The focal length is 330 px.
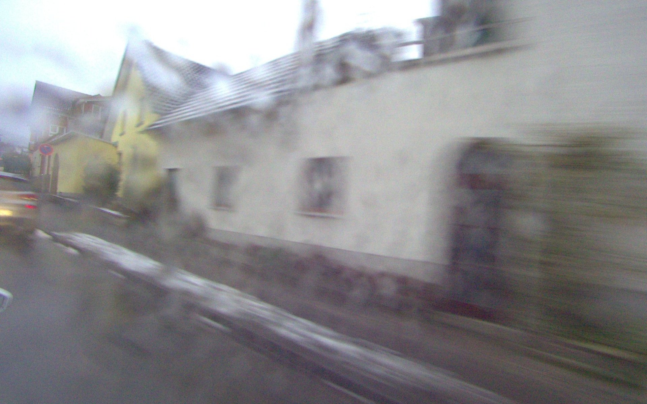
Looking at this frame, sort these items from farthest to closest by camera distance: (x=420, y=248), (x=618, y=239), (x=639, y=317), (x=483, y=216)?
(x=420, y=248) → (x=483, y=216) → (x=618, y=239) → (x=639, y=317)

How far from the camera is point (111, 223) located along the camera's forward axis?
11.9 metres

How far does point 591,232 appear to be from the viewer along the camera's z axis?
4.01 m

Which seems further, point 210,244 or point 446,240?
point 210,244

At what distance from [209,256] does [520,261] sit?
6689mm

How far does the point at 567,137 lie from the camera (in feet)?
13.0

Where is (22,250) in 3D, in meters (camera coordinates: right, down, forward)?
(-7.33, 0.92, 8.04)

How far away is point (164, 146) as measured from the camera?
11247mm

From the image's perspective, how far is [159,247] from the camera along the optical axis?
26.8ft

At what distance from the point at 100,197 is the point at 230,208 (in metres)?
11.5

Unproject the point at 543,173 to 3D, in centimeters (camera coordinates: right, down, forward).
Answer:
(283, -47, 432)

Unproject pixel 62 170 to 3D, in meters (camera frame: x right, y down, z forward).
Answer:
(-16.54, -2.48, 20.99)

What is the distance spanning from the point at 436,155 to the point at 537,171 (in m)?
1.40

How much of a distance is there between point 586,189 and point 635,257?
2.97 feet

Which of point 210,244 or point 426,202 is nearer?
point 426,202

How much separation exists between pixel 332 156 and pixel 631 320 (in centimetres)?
482

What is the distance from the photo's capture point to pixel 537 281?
165 inches

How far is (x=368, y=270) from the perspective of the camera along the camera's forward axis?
569 centimetres

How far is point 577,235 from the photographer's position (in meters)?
3.95

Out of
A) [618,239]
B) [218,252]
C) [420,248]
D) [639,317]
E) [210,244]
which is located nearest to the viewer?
[639,317]

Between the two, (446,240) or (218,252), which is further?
(218,252)

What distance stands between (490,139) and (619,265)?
2.16 meters

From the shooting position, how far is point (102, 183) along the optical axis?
16078 millimetres
